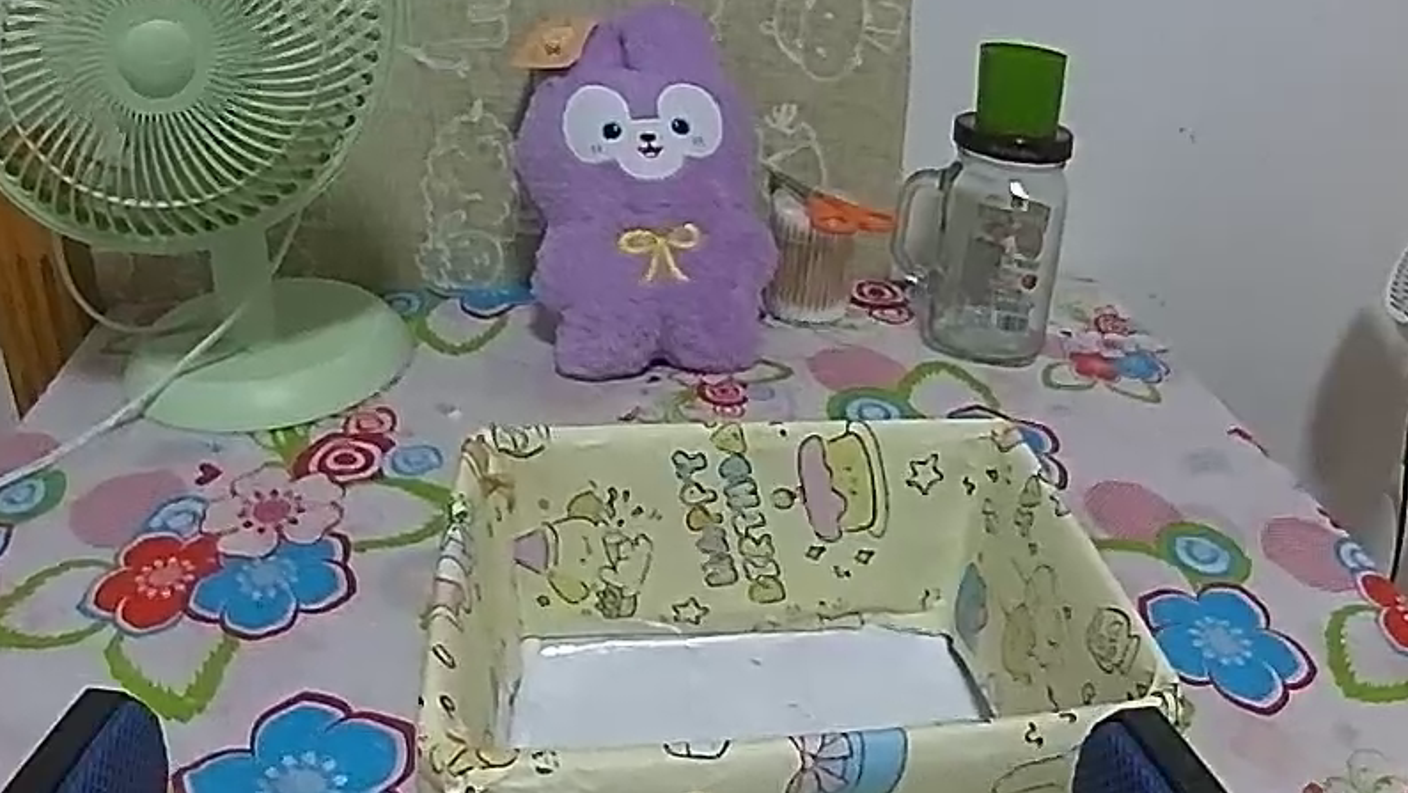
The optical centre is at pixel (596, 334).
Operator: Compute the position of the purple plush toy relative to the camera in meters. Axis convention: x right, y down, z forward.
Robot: (0.012, -0.125, 0.596)
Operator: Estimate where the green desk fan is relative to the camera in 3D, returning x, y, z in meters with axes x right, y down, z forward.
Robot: (-0.191, -0.153, 0.415)
